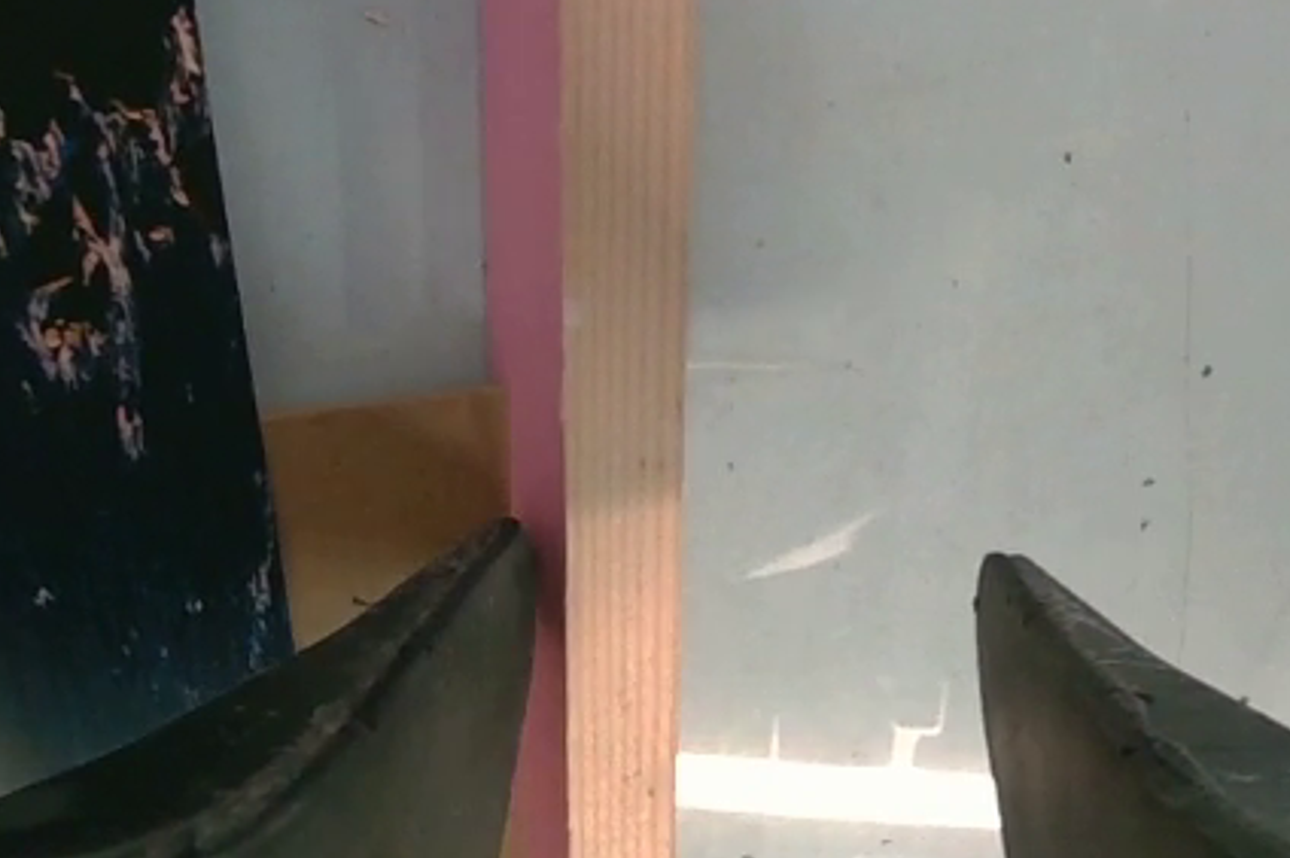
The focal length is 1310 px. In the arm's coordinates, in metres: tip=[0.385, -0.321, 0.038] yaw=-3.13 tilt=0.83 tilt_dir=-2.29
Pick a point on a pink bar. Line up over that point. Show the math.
Pink bar: at (524, 7)
Spot straight below the gripper: (686, 551)
Offset right in the image: about -0.016 m
Offset up in the image: about 0.063 m
Image right, in the arm's axes = (cos(yaw), sin(yaw)) = (cos(-3.13), sin(-3.13)) = (-1.000, -0.012)
Image up, in the arm's axes = (-sin(yaw), cos(yaw)) = (0.012, -1.000)
Move = offset right * image right + offset up * image up = -0.016 * (-1.000, -0.012) + 0.063 * (0.012, -1.000) = (0.017, -0.063) m
Goal = tip + move = (0.385, -0.321) + (0.017, -0.063) = (0.402, -0.384) m
Length of the move = sqrt(0.017^2 + (-0.063)^2) = 0.065 m
Lined up before moving (within 0.02 m)? 0.065 >= 0.02, so no
